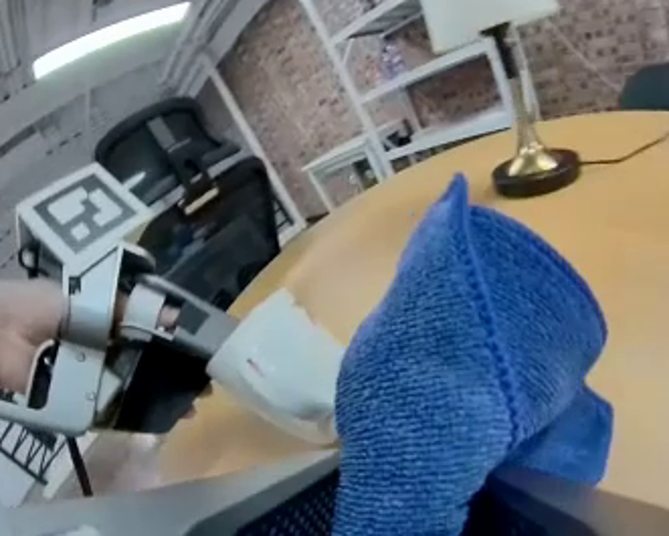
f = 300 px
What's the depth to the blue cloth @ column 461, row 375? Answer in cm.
7.2 centimeters
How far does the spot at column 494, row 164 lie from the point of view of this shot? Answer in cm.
50.3 centimeters
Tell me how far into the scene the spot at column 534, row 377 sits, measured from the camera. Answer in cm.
7.2 centimeters
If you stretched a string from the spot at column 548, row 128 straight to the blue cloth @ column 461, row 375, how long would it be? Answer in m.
0.727 meters
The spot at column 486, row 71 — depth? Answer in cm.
176.9 centimeters
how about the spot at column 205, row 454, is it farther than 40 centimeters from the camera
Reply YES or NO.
NO
